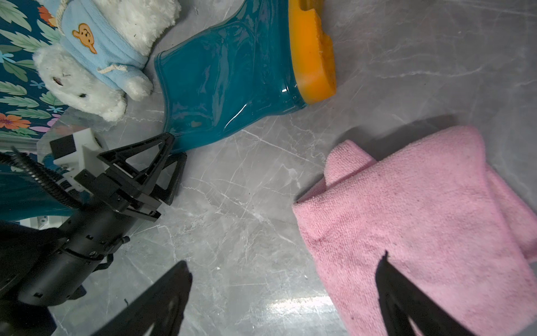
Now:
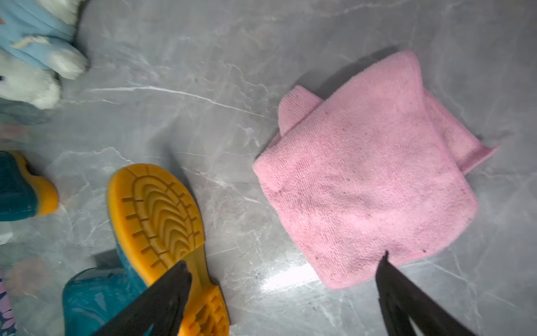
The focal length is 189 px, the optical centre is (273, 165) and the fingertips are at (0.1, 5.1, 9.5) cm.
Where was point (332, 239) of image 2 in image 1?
[372, 302]
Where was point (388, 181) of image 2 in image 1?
[438, 253]
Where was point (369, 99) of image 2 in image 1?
[425, 167]
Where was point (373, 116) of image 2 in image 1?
[428, 184]
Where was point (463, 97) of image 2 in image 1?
[530, 178]
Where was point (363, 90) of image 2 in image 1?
[420, 159]
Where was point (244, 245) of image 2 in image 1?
[273, 283]
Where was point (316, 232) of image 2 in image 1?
[355, 291]
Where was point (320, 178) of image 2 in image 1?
[365, 236]
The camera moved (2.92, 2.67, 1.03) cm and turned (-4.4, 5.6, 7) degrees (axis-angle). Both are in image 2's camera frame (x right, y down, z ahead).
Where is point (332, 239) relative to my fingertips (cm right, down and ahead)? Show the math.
Match in image 1: (372, 302)
Lens distortion: small
Without the rotation = (372, 302) rotated by (4.4, -5.6, -7) degrees = (359, 265)
Parallax in x = 359 - 332 = 27 px
Pixels from centre = 359 - 273 = 86 px
Depth = (focal length * move right - pixels from centre * move ahead) / parallax = (189 * 2.92 - 86 * 1.03) / 27 = (551.88 - 88.58) / 27 = 463.3 / 27 = 17.2 cm
Right of the camera: about 5.4 cm
Down from the camera: about 6.3 cm
From the fingertips = (right, down, depth) - fingertips = (5.4, 6.3, 17.2) - (0.1, 5.1, 9.5) = (5.3, 1.2, 7.7) cm
Is that point where the fingertips would close? no
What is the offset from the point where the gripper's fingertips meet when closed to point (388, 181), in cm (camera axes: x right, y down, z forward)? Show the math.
Match in image 1: (438, 253)
Lens distortion: small, but non-square pixels can throw off triangulation
Depth by eye: about 17.0 cm
Right of the camera = (x - centre x) * depth / focal length = (388 - 273) * 17.0 / 189 = 10.3 cm
Down from the camera = (y - centre y) * depth / focal length = (181 - 165) * 17.0 / 189 = 1.4 cm
From the fingertips = (right, down, depth) - fingertips = (10.3, 1.4, 17.0) - (0.1, 5.1, 9.5) = (10.2, -3.7, 7.5) cm
Is that point where the fingertips would close? no
